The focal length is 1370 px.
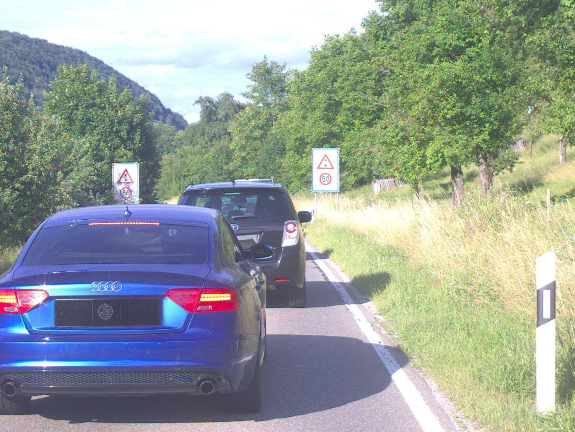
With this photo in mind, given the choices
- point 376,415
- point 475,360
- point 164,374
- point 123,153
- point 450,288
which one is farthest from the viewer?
point 123,153

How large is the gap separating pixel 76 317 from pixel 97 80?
6456 centimetres

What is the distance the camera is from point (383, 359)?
1233cm

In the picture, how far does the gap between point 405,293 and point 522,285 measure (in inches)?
100.0

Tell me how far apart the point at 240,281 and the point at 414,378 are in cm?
300

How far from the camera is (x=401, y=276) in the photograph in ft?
66.6

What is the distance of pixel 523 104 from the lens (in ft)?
117

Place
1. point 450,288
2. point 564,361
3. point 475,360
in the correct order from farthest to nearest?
point 450,288
point 475,360
point 564,361

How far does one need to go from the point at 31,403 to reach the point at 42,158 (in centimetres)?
3319

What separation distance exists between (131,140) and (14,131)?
3008 centimetres

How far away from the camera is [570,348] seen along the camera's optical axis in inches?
366

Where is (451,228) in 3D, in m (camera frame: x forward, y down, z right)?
(24.87, 0.23, 2.98)

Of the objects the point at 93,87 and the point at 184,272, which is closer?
the point at 184,272

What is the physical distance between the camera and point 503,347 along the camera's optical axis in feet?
36.6

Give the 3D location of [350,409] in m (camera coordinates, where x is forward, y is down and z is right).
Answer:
(9.48, 1.33, 0.43)

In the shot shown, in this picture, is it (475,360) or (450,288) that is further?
(450,288)

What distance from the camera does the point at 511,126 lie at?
1415 inches

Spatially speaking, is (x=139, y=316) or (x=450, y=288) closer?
(x=139, y=316)

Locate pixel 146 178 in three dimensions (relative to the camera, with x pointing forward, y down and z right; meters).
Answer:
(65.74, -1.81, -6.80)

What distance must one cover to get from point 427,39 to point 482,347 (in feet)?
80.8

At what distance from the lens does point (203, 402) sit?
8283mm

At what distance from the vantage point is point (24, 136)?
4063 centimetres

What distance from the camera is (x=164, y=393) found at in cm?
797
